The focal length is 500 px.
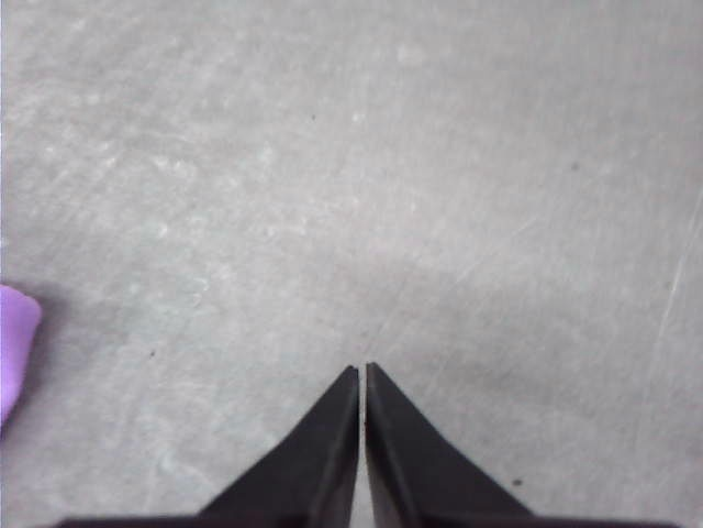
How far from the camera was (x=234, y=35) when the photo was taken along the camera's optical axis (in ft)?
1.66

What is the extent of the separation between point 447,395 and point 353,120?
0.25 metres

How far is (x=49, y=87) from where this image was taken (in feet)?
1.59

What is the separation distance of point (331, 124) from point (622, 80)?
0.26 m

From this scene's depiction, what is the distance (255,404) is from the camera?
321 mm

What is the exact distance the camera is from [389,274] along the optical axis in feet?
1.19

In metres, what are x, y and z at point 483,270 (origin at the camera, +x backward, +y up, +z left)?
(-0.361, -0.005, -0.089)

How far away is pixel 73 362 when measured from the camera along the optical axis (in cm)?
34.2

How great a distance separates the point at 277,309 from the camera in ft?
1.16

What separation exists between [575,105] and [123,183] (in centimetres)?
39.2

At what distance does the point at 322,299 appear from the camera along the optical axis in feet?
1.17

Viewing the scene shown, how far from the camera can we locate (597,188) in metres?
0.39

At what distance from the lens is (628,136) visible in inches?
16.32

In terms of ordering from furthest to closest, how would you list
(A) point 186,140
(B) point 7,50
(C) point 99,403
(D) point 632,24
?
(B) point 7,50, (D) point 632,24, (A) point 186,140, (C) point 99,403

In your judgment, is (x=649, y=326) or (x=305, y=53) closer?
(x=649, y=326)

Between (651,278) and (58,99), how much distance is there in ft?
1.75

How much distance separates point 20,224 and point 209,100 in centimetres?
19.0

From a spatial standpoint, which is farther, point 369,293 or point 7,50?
point 7,50

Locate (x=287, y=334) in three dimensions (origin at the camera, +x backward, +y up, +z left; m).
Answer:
(-0.344, -0.050, 0.051)

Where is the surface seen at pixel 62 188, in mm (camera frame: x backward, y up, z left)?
(-419, 62, 251)

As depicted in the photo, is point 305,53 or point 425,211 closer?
point 425,211

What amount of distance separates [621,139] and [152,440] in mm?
419

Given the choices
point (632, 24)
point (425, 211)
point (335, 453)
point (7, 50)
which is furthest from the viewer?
point (7, 50)
